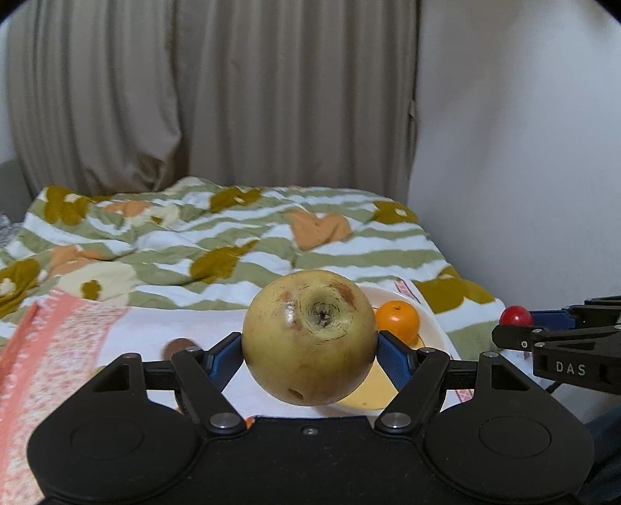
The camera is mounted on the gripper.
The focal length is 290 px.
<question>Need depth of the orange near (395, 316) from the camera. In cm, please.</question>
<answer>About 33.2 centimeters</answer>
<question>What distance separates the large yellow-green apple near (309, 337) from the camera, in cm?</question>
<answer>About 11.7 centimeters</answer>
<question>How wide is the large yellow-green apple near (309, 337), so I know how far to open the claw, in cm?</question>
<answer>About 6.2 centimeters</answer>
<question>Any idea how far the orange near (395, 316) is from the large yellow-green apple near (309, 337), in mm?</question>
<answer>About 239 millimeters</answer>
